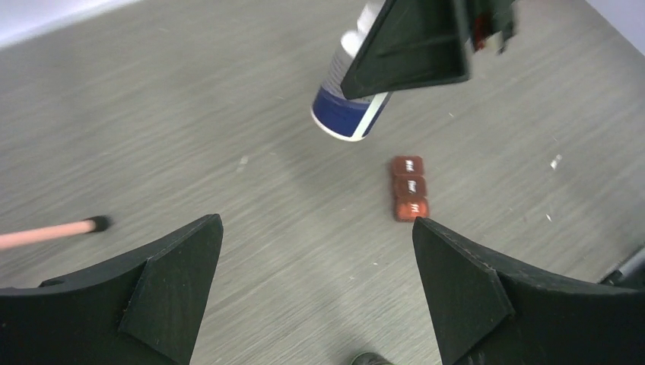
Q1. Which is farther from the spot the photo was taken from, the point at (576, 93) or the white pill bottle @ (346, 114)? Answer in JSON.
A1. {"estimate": "point at (576, 93)"}

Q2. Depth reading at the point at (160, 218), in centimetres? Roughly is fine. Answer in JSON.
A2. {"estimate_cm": 40}

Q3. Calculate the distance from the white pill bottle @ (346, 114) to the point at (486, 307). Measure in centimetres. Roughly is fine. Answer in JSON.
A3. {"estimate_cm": 17}

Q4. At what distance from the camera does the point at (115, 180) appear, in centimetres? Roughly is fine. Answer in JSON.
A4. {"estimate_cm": 41}

